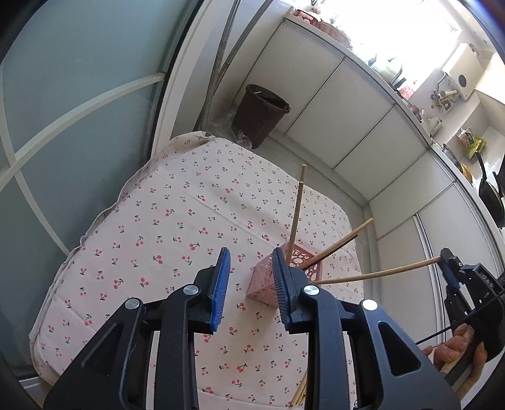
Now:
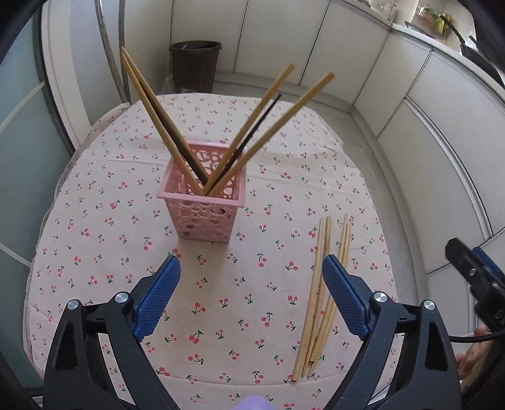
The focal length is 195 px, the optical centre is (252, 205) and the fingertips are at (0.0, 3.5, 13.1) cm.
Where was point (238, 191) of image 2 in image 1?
[316, 276]
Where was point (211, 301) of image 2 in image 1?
[258, 345]
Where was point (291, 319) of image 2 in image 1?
[300, 365]
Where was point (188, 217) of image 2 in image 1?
[266, 284]
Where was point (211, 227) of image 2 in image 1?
[275, 295]
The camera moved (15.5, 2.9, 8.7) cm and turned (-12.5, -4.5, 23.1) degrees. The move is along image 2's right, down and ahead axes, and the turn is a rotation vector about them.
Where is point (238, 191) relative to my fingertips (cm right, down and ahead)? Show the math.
In image 1: (316, 276)
Lens distortion: too large to triangulate
Depth by eye ≈ 17.7 cm
Right of the camera = (x − centre x) × depth / focal length = (238 − 252) × 17.7 / 195 = -1.3 cm
Down from the camera = (y − centre y) × depth / focal length = (191 − 205) × 17.7 / 195 = -1.3 cm
From the fingertips = (right, down, depth) − fingertips = (-1.3, -1.3, 17.7) − (0.0, 3.5, 13.1) = (-1.3, -4.8, 4.6) cm
Is that point where the fingertips would close? no
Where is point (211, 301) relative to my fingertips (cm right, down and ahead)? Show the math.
In image 1: (258, 345)
Lens distortion: too large to triangulate
Depth by eye ≈ 20.5 cm
Right of the camera ≈ -4.8 cm
Down from the camera ≈ 11.2 cm
From the fingertips = (right, down, depth) − fingertips = (-4.8, 11.2, 20.5) − (0.0, 3.5, 13.1) = (-4.8, 7.7, 7.4) cm
Is that point where the fingertips would close? no
